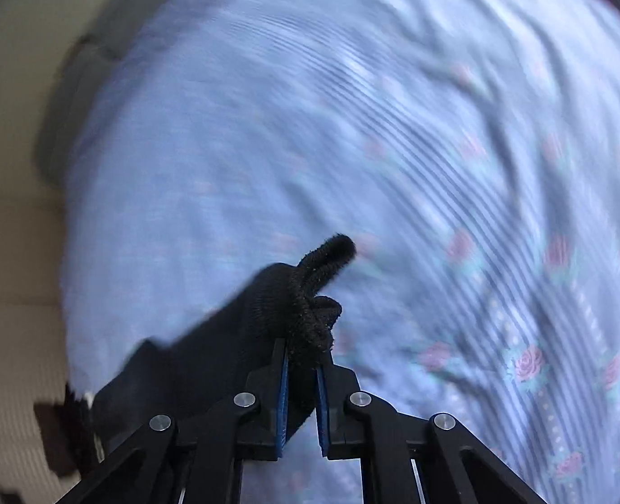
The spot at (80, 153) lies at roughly 112.4 centimetres from the camera.
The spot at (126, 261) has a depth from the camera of 42.8 centimetres.
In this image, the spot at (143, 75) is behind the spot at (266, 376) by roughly 66.8 centimetres.
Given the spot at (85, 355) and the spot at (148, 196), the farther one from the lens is the spot at (85, 355).
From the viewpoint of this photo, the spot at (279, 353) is 10.3 centimetres away.
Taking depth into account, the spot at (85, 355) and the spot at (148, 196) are 54.5 centimetres apart.
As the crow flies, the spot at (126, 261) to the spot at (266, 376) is 46.9 centimetres.
